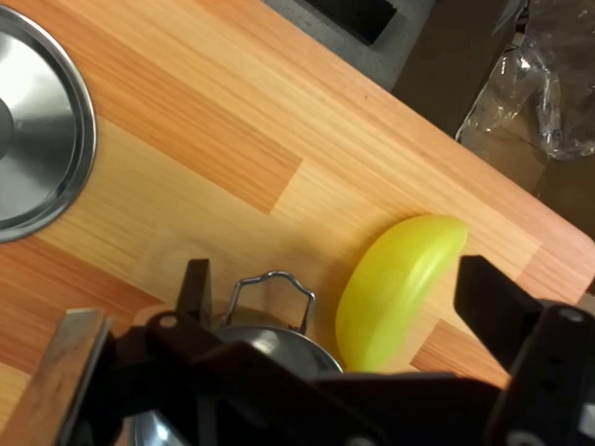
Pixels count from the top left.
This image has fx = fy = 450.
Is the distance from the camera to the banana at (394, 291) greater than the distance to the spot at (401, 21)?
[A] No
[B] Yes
A
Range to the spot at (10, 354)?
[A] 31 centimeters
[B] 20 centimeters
B
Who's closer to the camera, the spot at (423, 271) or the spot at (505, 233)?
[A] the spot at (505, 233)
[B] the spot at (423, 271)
B
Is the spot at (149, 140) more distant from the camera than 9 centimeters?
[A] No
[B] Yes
B
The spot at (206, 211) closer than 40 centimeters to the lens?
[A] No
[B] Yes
B
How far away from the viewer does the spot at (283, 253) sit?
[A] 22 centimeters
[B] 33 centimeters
A
